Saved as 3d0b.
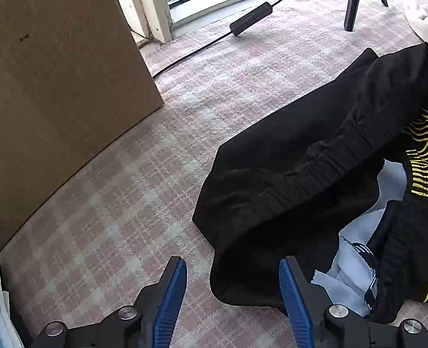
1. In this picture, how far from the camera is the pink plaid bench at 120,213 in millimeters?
219
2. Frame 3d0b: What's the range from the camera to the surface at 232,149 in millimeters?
215
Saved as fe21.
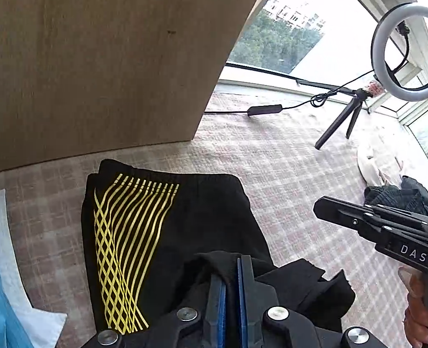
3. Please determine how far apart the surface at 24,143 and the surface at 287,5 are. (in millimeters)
503
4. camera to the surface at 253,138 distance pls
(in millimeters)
517
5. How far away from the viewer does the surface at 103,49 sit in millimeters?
221
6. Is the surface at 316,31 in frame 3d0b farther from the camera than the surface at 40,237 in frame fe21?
yep
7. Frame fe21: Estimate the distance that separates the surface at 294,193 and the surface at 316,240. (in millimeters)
102
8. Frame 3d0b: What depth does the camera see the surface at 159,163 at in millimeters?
235
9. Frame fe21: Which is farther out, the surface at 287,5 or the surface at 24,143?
surface at 287,5
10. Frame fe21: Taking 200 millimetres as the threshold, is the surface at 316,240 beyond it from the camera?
yep
